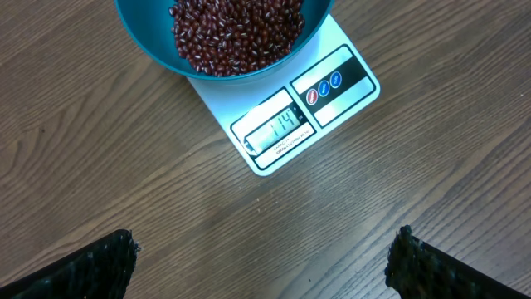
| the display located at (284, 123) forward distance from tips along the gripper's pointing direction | 18 centimeters |
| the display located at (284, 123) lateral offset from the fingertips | right: 2 centimeters |
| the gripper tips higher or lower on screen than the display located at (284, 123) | lower |
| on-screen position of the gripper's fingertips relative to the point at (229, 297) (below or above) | above |
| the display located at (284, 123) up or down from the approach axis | down |
